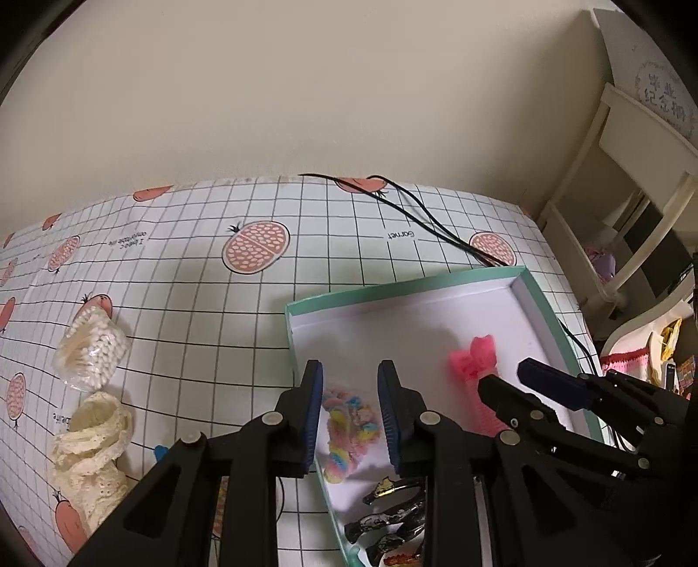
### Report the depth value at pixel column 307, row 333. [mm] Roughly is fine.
It's 194 millimeters away.

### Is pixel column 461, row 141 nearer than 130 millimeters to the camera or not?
No.

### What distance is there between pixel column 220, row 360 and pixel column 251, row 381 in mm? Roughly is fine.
I'd say 29 millimeters.

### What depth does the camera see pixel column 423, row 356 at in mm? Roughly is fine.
The camera is 193 millimeters from pixel column 423, row 356.

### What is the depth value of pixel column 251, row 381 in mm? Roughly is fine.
The camera is 173 millimeters from pixel column 251, row 381.

